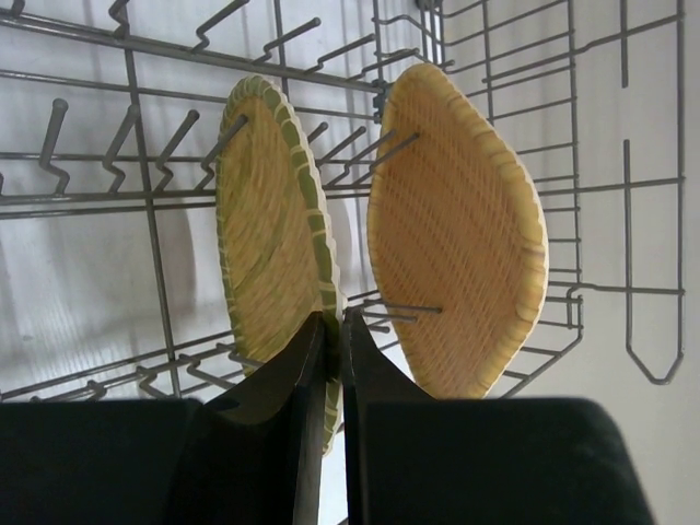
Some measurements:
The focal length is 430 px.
### Which one is more in the foreground, the round plate @ (273, 251) or the spot at pixel (219, 43)?
round plate @ (273, 251)

### Given the rounded-rectangular plate @ (459, 241) and the spot at pixel (313, 330), return the one closer to the camera.
spot at pixel (313, 330)

### Depth reading at the spot at pixel (154, 330)? Give it in cm. Just the number.
29.3

### How much distance separates the camera from the spot at pixel (412, 76)? Give it in cm. Just the number.
26.8

### Judge whether the spot at pixel (135, 141) lies more than 12 cm away from the camera. Reply YES or NO.
YES

